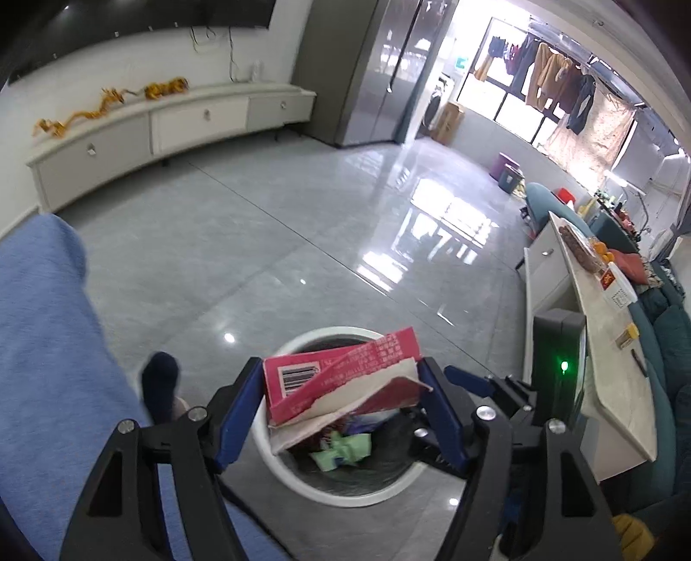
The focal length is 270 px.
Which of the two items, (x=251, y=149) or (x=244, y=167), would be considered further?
(x=251, y=149)

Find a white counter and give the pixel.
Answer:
(605, 345)

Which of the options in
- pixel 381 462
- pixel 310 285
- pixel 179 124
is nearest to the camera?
pixel 381 462

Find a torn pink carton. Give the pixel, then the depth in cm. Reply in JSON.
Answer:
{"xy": [340, 380], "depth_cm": 10.6}

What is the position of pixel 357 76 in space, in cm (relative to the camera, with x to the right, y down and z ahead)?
(10.5, -141.3, 131.3)

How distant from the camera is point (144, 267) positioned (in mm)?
706

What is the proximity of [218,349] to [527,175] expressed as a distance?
3934mm

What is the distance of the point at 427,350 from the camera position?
2.626 ft

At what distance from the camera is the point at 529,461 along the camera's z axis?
5.8cm

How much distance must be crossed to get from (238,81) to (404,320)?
5.763 ft

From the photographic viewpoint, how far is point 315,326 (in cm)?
75.6

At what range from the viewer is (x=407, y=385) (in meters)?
0.10

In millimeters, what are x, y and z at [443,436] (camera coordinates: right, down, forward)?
(35, 50, 76)

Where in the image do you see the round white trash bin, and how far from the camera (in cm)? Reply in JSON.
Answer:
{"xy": [345, 490], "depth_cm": 25.8}

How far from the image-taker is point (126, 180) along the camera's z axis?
0.97m

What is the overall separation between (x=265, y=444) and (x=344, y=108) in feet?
6.23

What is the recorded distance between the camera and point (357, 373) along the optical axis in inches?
4.24

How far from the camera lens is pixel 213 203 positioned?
1.01 metres

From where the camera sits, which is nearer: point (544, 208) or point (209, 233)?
point (209, 233)

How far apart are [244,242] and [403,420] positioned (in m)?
0.78
